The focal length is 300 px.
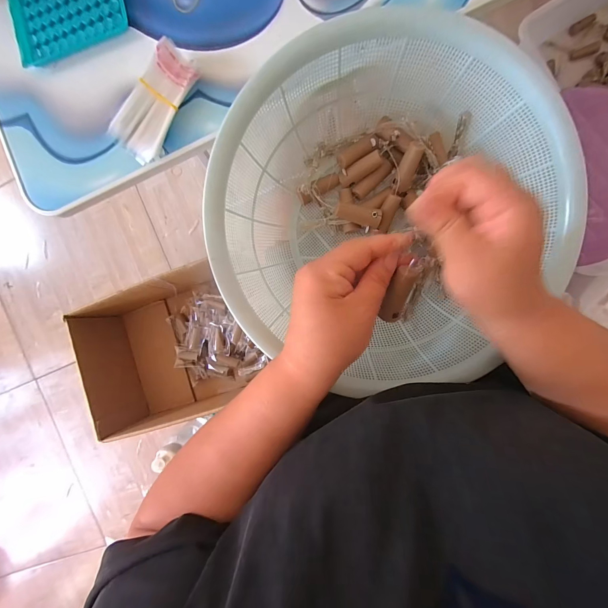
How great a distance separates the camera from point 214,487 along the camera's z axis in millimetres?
237

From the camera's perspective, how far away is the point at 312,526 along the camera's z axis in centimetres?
16.9

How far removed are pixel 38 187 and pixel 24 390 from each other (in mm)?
1019

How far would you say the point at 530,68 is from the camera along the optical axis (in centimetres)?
24.6

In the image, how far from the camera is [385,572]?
14.9 cm

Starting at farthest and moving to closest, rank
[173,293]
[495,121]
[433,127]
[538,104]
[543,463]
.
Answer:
[173,293] > [433,127] > [495,121] > [538,104] > [543,463]

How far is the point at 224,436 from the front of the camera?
0.817 feet

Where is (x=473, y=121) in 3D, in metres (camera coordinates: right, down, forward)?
(0.174, -0.188, 0.308)

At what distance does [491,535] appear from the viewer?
0.15 m

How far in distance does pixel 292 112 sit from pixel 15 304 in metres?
1.18

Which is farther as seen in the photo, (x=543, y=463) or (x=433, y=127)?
(x=433, y=127)

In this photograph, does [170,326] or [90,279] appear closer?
[170,326]

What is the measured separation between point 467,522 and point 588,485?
2.48 inches

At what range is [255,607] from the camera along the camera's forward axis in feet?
0.49

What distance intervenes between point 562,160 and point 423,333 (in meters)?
0.20

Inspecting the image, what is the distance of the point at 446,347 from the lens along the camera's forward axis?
0.32 meters

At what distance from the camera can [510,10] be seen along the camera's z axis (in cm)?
71.8

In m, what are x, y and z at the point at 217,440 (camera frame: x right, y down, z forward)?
(-0.072, 0.113, 0.251)

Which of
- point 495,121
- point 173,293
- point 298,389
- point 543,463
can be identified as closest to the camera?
point 543,463

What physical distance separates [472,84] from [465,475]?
0.33 meters

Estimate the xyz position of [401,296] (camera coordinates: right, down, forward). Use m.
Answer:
(0.080, -0.006, 0.244)

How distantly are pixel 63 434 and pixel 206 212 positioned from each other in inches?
45.27

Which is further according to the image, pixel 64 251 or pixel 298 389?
pixel 64 251
